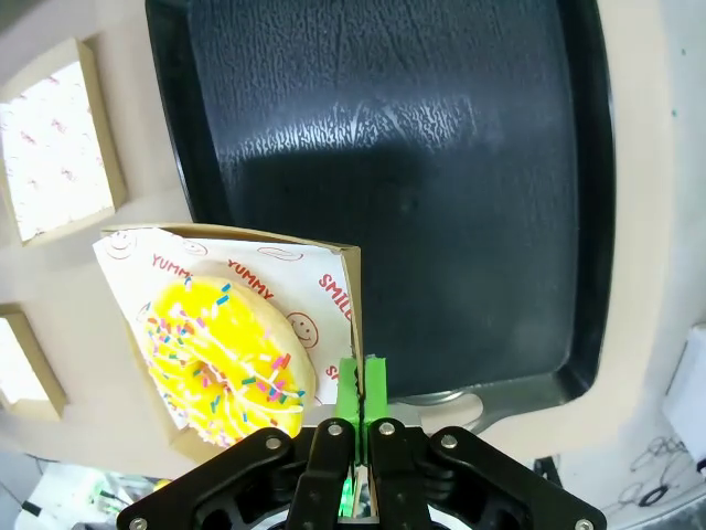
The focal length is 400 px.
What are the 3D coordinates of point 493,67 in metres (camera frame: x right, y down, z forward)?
(0.090, -0.133, 0.224)

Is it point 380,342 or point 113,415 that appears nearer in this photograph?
point 380,342

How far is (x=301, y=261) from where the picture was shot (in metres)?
0.141

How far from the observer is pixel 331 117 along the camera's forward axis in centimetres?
24.4

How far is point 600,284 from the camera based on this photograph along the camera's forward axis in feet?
0.852

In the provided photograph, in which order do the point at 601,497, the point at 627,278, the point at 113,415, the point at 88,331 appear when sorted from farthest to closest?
the point at 601,497, the point at 113,415, the point at 88,331, the point at 627,278

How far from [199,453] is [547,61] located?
318 millimetres

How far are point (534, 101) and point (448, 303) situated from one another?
15.8 cm

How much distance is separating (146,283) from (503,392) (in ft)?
0.952

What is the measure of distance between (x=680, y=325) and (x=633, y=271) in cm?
151.3

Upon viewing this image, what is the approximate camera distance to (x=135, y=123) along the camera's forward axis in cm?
25.4

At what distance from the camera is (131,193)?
0.908 ft

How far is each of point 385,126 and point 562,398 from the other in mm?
266

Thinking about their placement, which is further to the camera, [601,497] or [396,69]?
[601,497]

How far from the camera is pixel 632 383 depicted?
1.073ft

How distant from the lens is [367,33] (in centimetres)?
22.0

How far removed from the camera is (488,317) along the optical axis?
29.6 centimetres

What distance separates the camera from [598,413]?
0.342 meters

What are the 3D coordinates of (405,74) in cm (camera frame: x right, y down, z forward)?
(3.2, -12.6, 23.0)

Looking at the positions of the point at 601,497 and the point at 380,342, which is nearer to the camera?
the point at 380,342

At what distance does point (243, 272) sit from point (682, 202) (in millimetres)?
1521

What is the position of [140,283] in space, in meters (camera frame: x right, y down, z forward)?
(-0.093, 0.004, 0.158)

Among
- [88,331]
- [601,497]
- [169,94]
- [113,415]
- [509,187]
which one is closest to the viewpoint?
[169,94]
